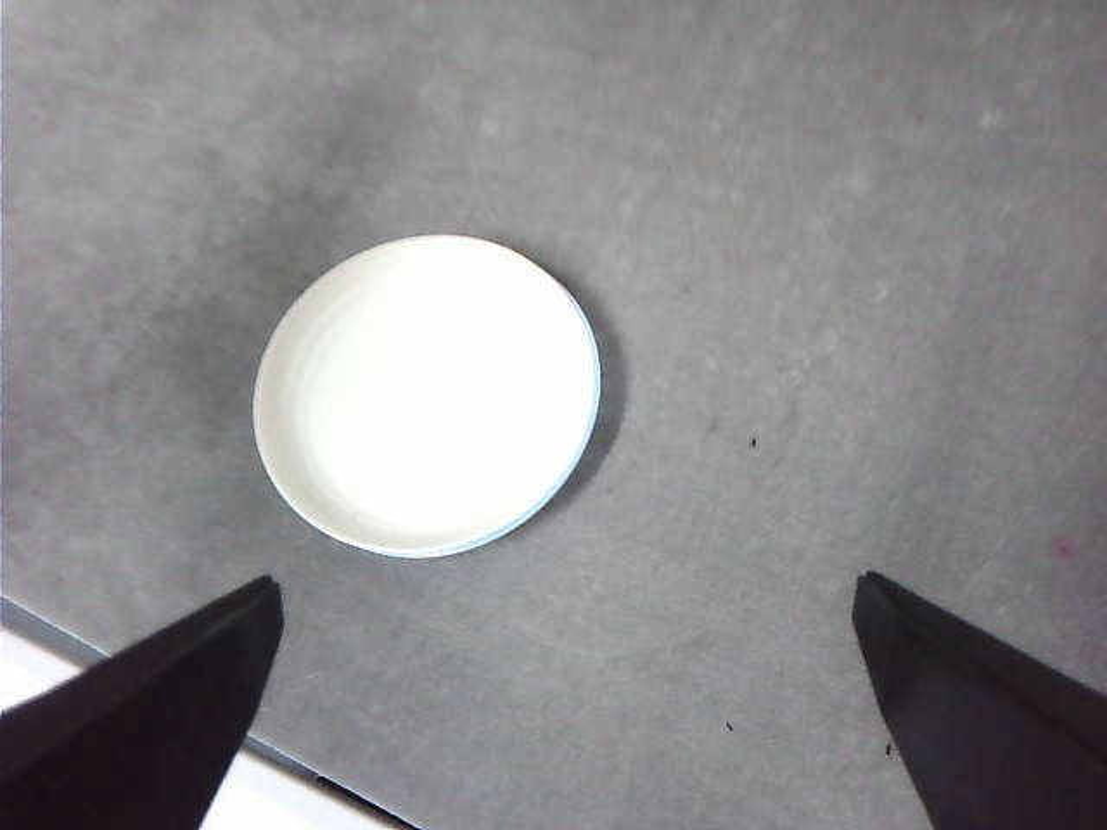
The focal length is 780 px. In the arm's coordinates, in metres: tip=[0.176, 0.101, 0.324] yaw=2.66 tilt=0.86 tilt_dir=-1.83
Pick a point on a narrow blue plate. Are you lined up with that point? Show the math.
Narrow blue plate: pixel (575, 450)
Going straight down, the gripper lands at: (713, 739)
Error right in the picture ~ -0.065 m
Error up in the picture ~ 0.149 m
Picture right, in the arm's axes = (cos(yaw), sin(yaw)) = (cos(2.66), sin(2.66)) = (-0.886, 0.463)
Picture up, in the arm's axes = (-sin(yaw), cos(yaw)) = (-0.463, -0.886)
Move = error right * picture right + error up * picture up = -0.065 * (-0.886, 0.463) + 0.149 * (-0.463, -0.886) = (-0.011, -0.162) m
New position = tip + move = (0.176, 0.101) + (-0.011, -0.162) = (0.165, -0.061) m
Distance to move = sqrt((-0.011)**2 + (-0.162)**2) = 0.162 m
Lined up (within 0.02 m)? 0.162 >= 0.02, so no
